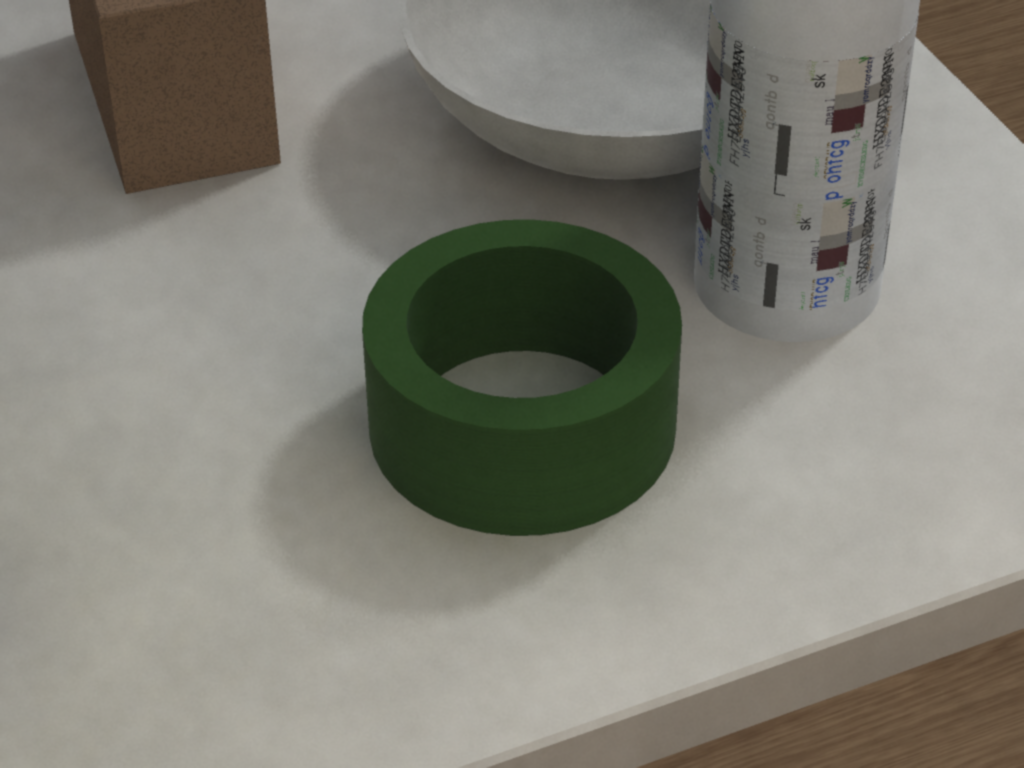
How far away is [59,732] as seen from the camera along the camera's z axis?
68.7 centimetres

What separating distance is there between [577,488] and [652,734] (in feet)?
0.275

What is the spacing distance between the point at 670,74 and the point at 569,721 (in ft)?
1.097

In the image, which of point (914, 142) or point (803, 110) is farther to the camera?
point (914, 142)

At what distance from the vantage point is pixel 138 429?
784 millimetres

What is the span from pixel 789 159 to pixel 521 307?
0.108 metres

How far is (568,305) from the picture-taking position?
793mm

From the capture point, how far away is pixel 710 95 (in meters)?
0.774

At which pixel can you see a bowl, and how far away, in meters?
[570, 79], 0.927 meters

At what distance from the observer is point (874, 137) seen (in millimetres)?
761

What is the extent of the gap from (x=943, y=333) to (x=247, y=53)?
277 mm

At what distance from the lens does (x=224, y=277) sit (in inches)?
33.19

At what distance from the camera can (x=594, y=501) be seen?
74.2 cm

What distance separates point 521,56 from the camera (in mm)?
935

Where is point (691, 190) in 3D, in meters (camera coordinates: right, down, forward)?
(0.069, -0.074, 0.879)

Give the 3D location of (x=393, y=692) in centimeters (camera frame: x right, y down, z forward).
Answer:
(-3.6, 9.4, 69.7)

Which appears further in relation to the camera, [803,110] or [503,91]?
[503,91]

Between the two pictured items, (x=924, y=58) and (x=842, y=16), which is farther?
(x=924, y=58)
